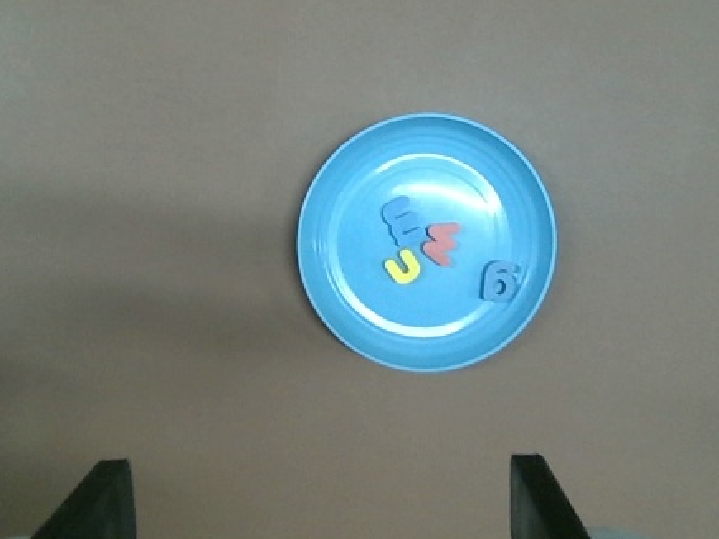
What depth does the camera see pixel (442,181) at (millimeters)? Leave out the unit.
495

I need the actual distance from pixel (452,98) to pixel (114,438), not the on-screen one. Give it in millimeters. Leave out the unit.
384

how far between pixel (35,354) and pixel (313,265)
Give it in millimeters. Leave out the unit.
236

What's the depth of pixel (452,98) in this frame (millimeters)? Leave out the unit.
491

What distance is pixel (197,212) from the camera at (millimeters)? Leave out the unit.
501

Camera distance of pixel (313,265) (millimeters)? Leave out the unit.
492

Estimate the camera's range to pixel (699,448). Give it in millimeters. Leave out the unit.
534

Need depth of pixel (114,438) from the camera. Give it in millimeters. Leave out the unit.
527

